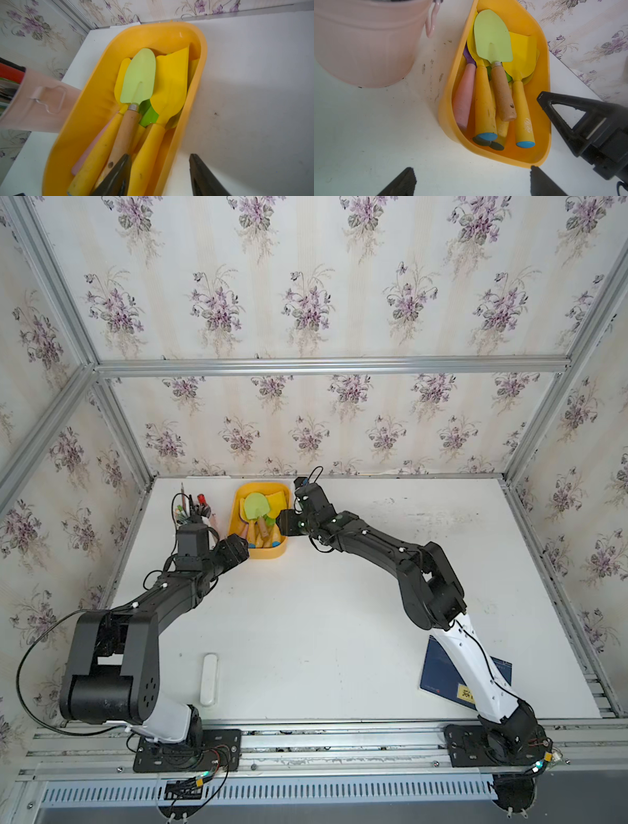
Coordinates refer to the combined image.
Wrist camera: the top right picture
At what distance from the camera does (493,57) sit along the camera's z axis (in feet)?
0.74

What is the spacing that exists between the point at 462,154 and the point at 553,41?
17.27 inches

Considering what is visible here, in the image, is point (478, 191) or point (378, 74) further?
point (478, 191)

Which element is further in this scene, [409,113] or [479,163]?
[479,163]

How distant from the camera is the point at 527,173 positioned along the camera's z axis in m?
0.23

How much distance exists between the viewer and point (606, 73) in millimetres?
499

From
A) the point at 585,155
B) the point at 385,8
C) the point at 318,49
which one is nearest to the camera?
the point at 385,8

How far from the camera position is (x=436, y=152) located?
169 millimetres

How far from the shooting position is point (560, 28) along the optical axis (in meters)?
0.38

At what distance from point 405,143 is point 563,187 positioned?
0.33 meters

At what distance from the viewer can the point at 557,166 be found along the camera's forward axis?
0.940ft

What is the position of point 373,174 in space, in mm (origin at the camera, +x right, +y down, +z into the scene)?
(-96, 71, 135)

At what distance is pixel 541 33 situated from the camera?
25.1 centimetres

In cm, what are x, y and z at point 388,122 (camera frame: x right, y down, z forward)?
(-9.1, 2.6, 15.1)

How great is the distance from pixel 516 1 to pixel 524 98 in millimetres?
159

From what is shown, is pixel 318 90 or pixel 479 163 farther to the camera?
pixel 479 163

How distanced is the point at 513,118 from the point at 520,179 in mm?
115

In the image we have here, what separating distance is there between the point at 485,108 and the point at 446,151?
74mm

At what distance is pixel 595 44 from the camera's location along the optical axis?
1.330ft

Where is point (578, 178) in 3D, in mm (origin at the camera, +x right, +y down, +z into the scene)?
(266, 185, 318)

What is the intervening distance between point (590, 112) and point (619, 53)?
46.6 cm

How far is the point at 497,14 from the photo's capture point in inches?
9.63

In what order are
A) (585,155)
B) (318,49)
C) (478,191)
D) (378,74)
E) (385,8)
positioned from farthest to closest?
(478,191)
(585,155)
(378,74)
(318,49)
(385,8)
